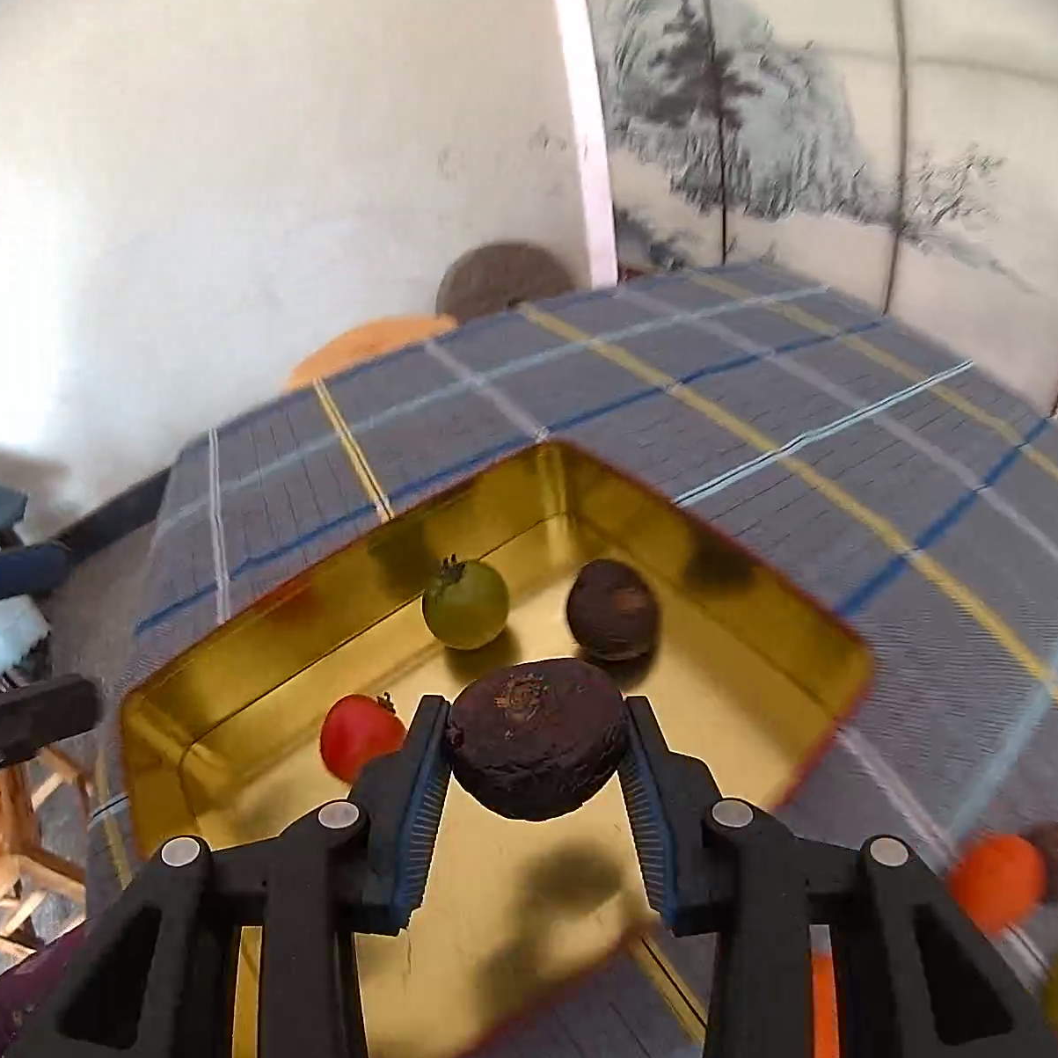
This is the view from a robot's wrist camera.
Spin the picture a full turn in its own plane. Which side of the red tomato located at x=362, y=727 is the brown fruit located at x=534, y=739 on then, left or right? Right.
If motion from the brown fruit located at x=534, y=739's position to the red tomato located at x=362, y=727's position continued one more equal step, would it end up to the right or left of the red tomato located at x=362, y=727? Left.
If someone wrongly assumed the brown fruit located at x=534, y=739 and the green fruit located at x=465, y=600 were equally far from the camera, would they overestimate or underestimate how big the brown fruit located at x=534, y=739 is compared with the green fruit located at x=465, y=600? Overestimate.
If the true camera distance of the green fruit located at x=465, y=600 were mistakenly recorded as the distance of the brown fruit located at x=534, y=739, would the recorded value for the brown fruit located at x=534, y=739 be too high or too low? Too high.
